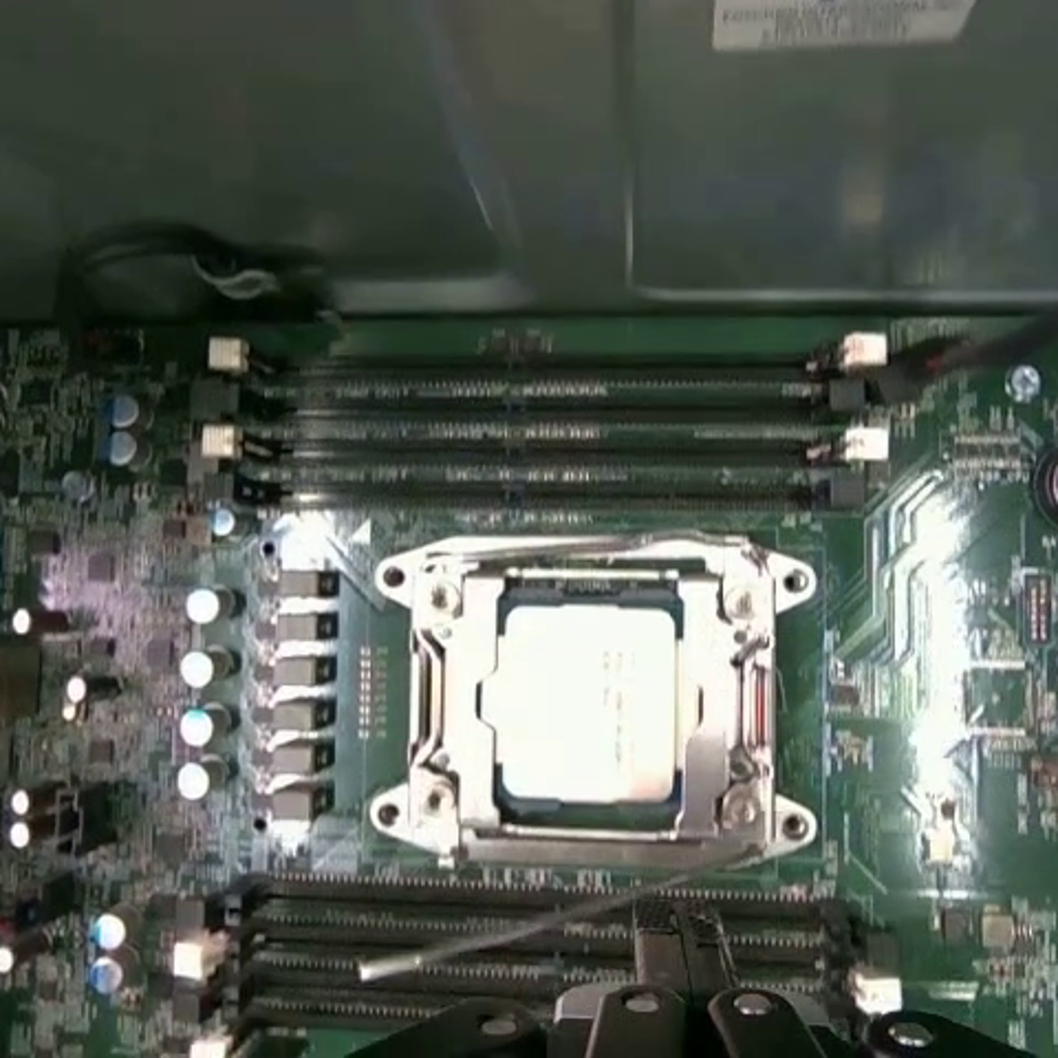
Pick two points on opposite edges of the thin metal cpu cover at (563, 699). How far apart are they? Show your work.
Real size ≈ 8.3 cm
Edges: (411, 699), (776, 699)
Apparent size = 776 - 411 = 365 px
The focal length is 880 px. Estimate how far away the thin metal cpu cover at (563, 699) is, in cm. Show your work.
Distance = focal length · real size / apparent size = 880 · 8.3 / 365 = 20.0 cm
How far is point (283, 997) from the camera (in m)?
0.199
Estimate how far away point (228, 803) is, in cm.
21.0
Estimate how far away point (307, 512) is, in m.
0.212
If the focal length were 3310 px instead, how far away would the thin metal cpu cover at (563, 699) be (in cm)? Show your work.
Distance = focal length · real size / apparent size = 3310 · 8.3 / 365 = 75.3 cm
